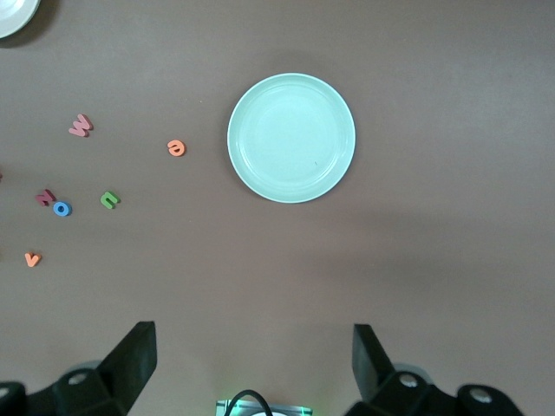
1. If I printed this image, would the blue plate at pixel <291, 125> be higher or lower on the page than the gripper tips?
The blue plate at pixel <291, 125> is higher in the image.
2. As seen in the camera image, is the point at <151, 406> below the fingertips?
Yes.
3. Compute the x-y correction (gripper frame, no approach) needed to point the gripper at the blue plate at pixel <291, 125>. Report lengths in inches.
In gripper coordinates, pointing the fingers straight at the blue plate at pixel <291, 125> calls for a shift of 1.3 in right and 5.9 in up.
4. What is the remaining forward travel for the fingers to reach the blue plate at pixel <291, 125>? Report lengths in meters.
The forward distance from the fingertips along the approach axis to the blue plate at pixel <291, 125> is 0.388 m.
